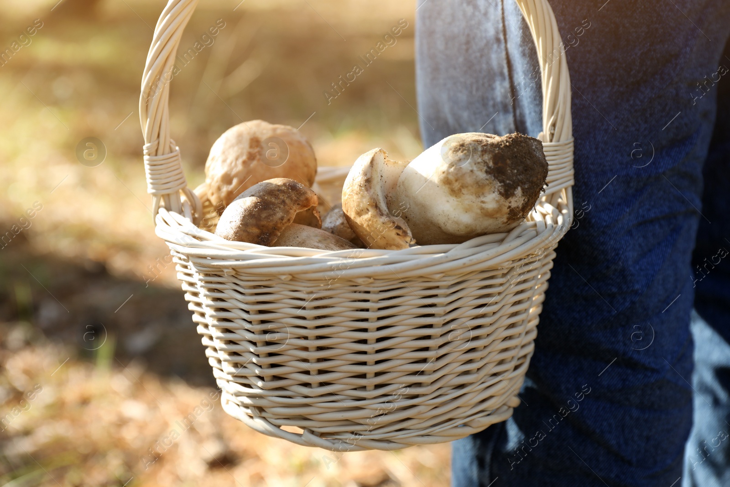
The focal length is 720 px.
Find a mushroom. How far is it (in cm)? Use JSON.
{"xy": [470, 186], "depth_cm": 45.4}
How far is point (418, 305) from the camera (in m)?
0.445
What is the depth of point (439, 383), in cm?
47.0
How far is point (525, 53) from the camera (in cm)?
55.9
